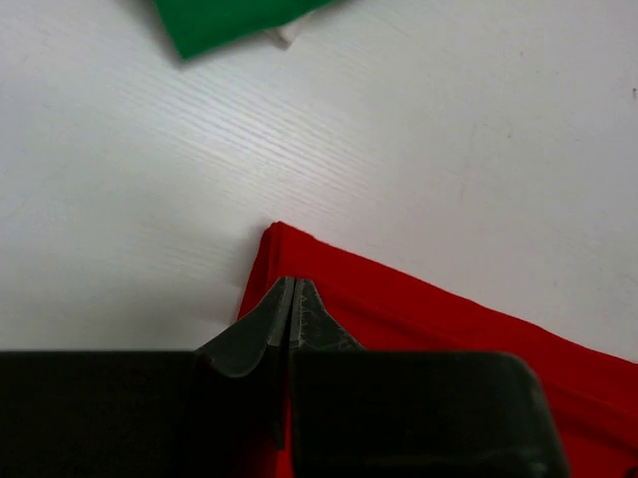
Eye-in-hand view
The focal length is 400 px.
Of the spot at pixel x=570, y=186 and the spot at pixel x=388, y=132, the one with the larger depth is the spot at pixel x=570, y=186.
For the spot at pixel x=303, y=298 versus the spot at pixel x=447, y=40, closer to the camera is the spot at pixel x=303, y=298.
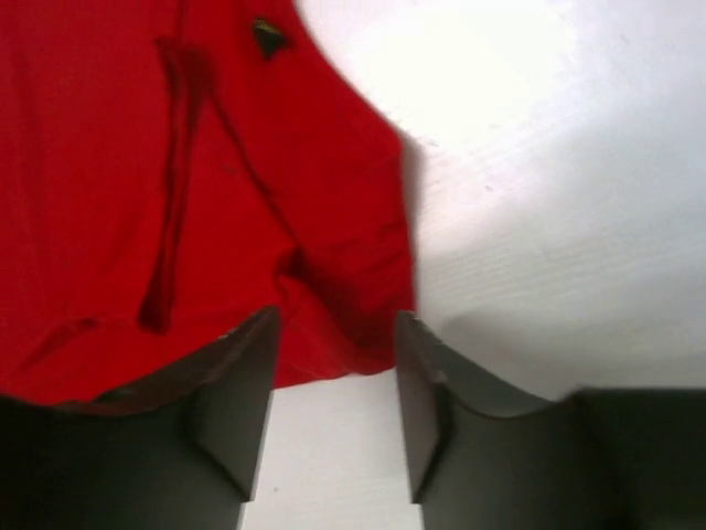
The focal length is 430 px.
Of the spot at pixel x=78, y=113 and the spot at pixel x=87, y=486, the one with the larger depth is the spot at pixel x=78, y=113.
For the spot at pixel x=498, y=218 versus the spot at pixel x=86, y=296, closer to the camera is the spot at pixel x=498, y=218.
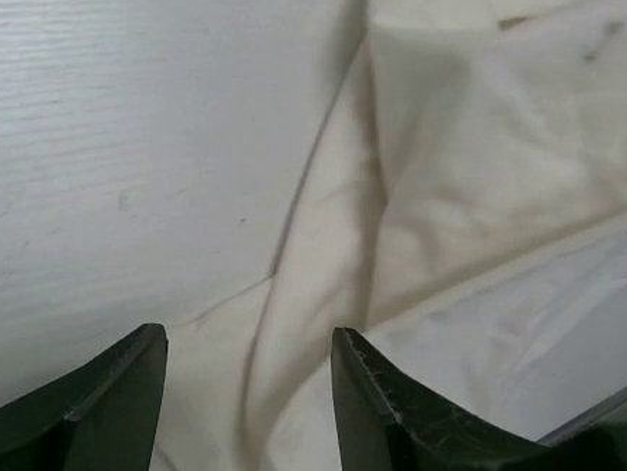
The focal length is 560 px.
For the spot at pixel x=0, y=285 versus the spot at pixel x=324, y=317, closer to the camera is the spot at pixel x=0, y=285.
